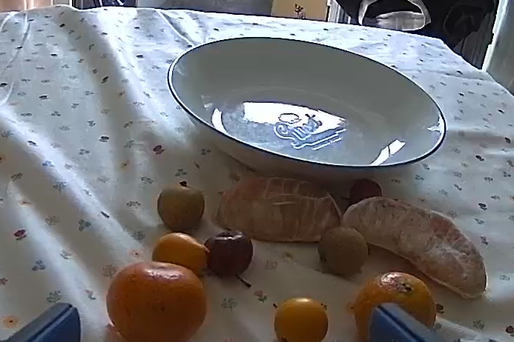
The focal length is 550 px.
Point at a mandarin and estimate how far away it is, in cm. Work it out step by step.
Pixel: (155, 303)
Edges: (106, 306), (206, 306)
Size in pixels = 206 - 106 = 100 px
Real size ≈ 4.4 cm
Distance from the camera = focal length * real size / size in pixels = 550 * 4.4 / 100 = 24.2 cm
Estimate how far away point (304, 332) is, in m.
0.244
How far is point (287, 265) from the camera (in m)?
0.291
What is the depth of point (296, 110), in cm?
44.1
